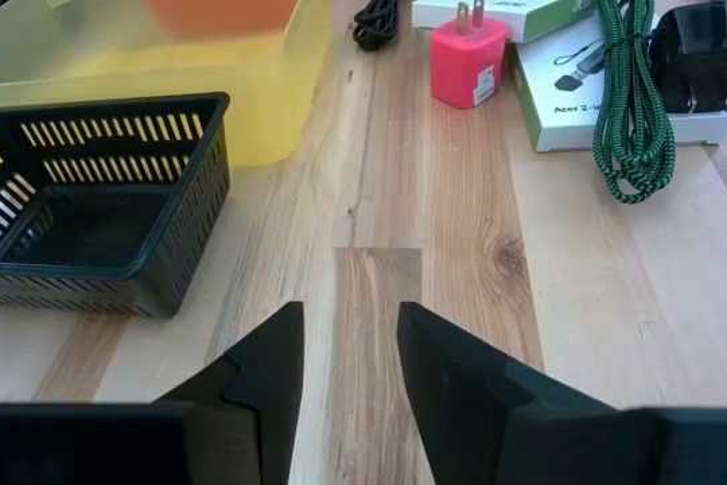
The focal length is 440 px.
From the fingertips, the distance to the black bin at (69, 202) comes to 8.8 inches.
